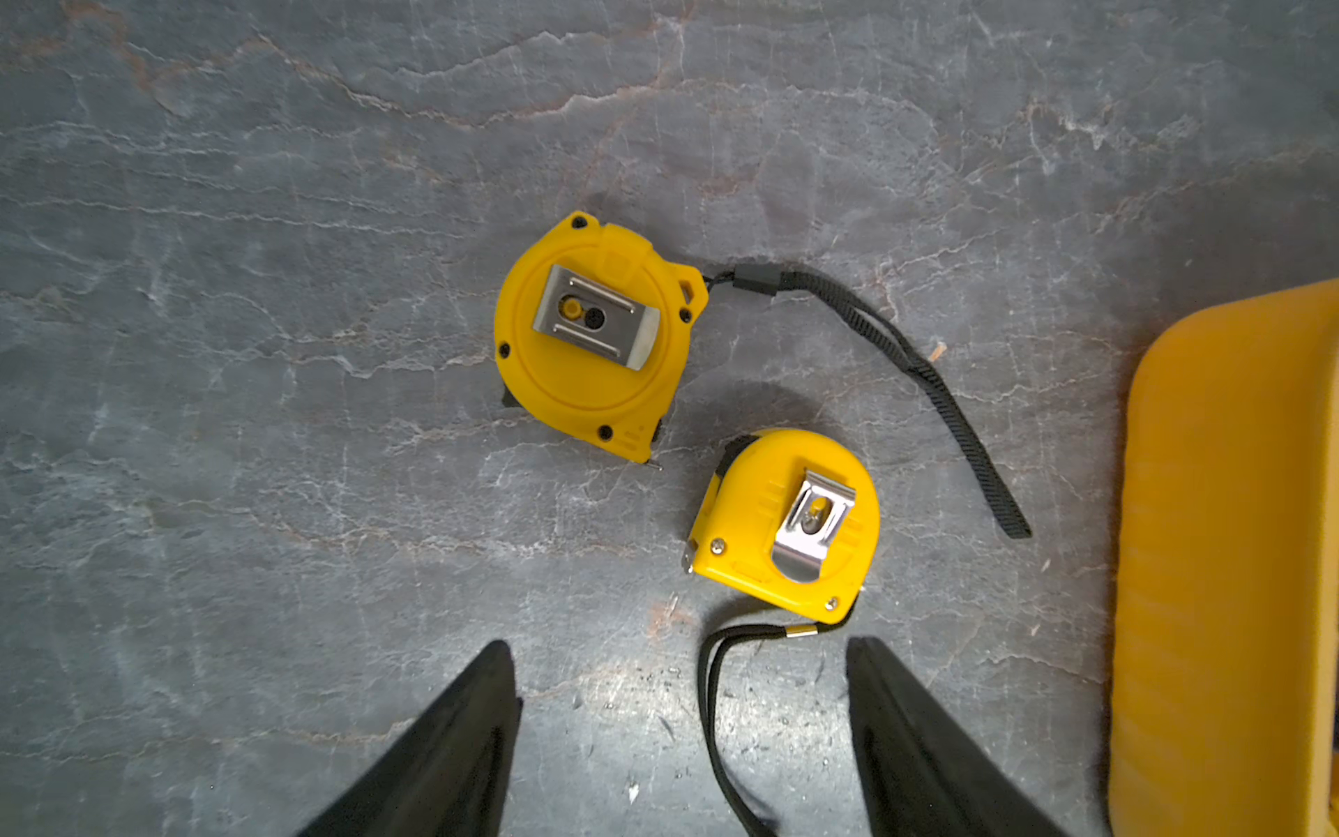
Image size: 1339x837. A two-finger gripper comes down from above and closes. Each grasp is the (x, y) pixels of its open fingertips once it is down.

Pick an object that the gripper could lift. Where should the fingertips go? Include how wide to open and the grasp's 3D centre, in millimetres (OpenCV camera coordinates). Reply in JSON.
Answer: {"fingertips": [[478, 286], [707, 386]], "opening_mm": 81, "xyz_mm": [-26, -21, 157]}

